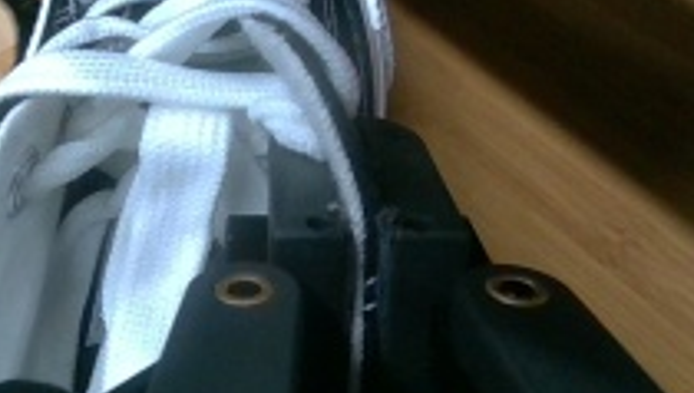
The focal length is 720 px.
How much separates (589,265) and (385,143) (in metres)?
0.107

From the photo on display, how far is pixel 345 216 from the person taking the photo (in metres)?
0.088

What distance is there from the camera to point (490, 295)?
7.7 centimetres

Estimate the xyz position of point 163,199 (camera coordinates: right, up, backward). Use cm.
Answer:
(-2.6, 0.0, -10.0)

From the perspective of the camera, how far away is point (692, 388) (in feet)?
0.591

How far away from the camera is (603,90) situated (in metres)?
0.227

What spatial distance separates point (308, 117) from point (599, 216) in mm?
130

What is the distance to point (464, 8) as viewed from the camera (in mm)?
243

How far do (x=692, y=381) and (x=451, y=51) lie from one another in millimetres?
113

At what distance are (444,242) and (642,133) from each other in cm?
15.8

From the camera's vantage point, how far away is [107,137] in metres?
0.113

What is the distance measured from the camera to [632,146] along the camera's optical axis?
0.217 meters

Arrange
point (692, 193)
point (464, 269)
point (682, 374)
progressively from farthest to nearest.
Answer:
point (692, 193), point (682, 374), point (464, 269)

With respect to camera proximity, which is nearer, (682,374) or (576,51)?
(682,374)

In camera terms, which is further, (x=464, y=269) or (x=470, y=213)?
(x=470, y=213)

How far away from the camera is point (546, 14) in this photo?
24.3 centimetres

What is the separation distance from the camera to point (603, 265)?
0.641ft

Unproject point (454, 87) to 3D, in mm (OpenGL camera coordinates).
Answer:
(32, 34, -223)

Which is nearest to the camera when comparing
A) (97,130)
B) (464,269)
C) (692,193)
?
(464,269)

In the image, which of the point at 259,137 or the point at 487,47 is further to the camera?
the point at 487,47

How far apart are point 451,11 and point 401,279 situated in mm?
175

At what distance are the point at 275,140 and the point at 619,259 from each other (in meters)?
0.128

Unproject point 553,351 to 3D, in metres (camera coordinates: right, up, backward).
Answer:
(0.018, -0.014, -0.068)
